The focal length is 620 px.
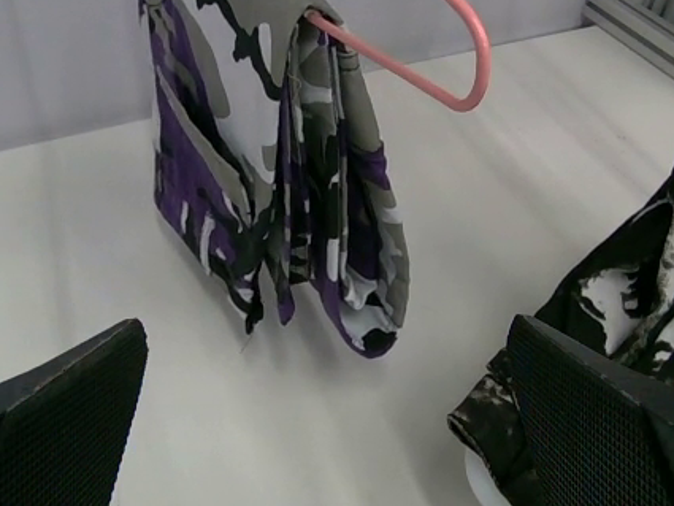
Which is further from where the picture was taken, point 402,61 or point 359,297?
point 402,61

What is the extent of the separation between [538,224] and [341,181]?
1.071 feet

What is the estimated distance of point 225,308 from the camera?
22.00 inches

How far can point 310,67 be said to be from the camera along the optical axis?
13.50 inches

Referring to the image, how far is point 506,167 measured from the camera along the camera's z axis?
2.274 feet

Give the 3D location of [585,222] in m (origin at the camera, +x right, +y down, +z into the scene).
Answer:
(0.256, -0.031, 0.637)

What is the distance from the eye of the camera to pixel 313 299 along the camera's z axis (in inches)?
21.94

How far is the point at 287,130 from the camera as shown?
365mm

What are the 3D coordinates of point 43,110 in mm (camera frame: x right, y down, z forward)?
(-334, -162, 700)

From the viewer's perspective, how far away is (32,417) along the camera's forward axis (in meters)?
0.093

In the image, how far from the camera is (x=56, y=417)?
0.331 feet

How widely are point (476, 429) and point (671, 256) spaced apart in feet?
0.508

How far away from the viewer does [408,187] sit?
668 mm

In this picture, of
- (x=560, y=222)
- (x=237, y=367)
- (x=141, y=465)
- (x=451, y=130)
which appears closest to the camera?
(x=141, y=465)

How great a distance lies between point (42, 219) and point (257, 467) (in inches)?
13.86

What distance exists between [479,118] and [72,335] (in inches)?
20.33

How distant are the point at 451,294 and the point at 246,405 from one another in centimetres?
21.2

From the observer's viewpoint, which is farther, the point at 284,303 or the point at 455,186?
the point at 455,186

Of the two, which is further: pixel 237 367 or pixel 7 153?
pixel 7 153

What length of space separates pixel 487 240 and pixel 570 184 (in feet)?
0.438

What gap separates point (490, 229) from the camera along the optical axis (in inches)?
24.81

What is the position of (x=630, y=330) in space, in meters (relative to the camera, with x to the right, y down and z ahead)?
(0.179, 0.047, 0.376)

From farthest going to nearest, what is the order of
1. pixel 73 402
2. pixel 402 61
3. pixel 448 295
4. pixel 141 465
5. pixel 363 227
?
1. pixel 402 61
2. pixel 448 295
3. pixel 141 465
4. pixel 363 227
5. pixel 73 402
